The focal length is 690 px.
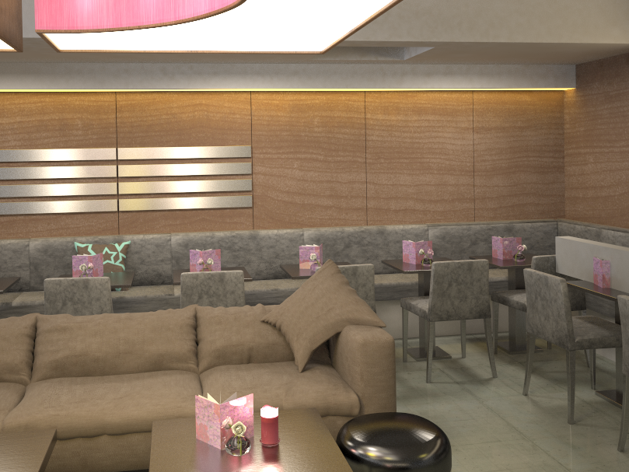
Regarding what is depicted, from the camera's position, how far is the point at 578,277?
435cm

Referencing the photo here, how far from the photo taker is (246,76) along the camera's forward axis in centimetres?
531

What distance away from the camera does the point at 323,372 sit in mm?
3380

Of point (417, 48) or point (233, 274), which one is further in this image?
point (417, 48)

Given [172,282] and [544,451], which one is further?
[172,282]

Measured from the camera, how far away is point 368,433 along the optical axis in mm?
2566

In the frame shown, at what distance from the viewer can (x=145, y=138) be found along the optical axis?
5.38 m

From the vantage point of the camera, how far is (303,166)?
5.67 meters

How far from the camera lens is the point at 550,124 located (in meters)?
6.09

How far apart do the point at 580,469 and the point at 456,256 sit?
8.89 feet

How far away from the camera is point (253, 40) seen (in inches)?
105

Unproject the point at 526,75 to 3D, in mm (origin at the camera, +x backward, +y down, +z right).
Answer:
(-5792, -1357, 1798)

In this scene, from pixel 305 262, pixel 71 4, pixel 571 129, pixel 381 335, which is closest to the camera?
pixel 71 4

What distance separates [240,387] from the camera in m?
3.17

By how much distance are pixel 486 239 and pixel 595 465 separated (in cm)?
276

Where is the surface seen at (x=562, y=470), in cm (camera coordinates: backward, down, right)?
(-328, 105, 112)

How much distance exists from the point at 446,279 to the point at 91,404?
233 cm

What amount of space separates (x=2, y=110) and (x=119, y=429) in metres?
3.24

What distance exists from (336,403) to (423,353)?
2.03 m

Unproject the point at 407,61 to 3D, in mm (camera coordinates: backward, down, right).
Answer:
(-5417, -1390, 741)

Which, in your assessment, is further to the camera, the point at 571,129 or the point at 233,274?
the point at 571,129

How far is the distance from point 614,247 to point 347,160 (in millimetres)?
2349

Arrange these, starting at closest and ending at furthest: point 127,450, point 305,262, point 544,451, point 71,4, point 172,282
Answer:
point 71,4, point 127,450, point 544,451, point 305,262, point 172,282
